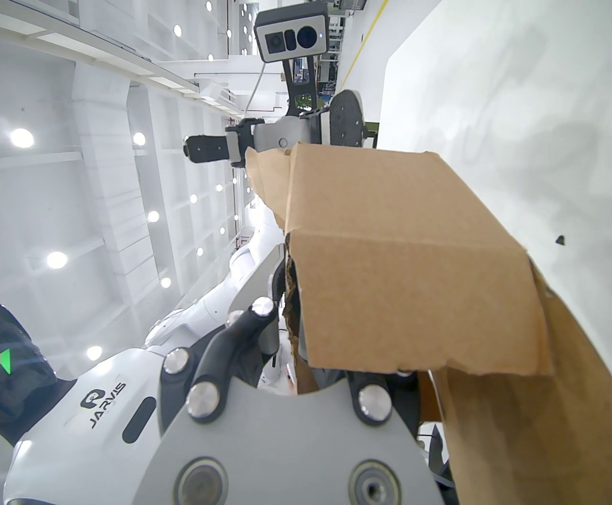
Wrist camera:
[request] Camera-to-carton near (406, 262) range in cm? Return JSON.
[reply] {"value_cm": 6}
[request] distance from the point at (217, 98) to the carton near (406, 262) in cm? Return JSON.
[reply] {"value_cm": 603}
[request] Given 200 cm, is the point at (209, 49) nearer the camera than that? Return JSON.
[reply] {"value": false}
